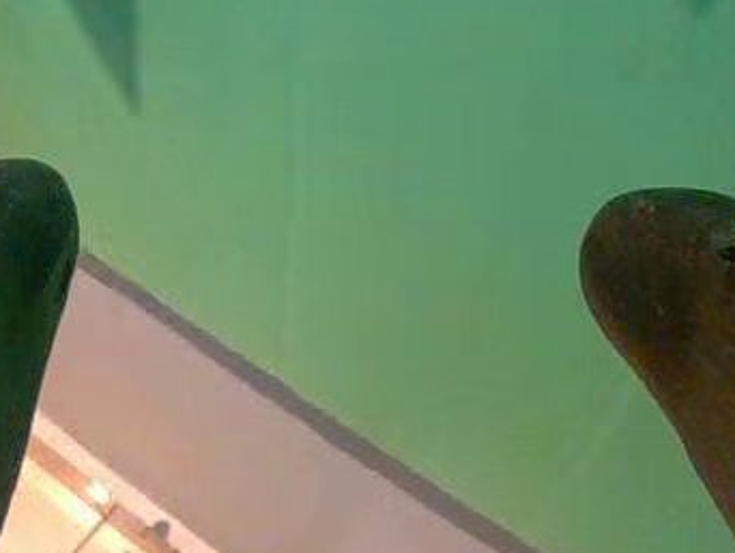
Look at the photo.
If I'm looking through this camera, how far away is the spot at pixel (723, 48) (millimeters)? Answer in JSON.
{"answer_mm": 170}

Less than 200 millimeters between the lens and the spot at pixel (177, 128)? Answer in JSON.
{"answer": false}

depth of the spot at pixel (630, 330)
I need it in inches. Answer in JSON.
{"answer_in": 3.9}

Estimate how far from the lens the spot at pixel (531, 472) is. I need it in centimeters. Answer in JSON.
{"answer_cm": 31.1}

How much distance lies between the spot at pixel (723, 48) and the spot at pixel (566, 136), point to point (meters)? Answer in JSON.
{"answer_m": 0.043}

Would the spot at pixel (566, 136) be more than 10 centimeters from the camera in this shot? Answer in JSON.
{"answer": true}

